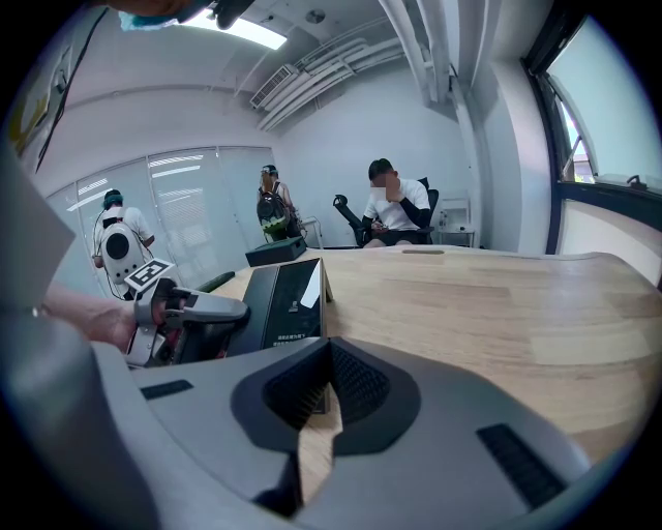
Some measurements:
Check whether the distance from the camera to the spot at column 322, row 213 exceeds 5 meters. no
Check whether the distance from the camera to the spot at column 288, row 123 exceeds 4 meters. no
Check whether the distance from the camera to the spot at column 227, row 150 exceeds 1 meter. yes
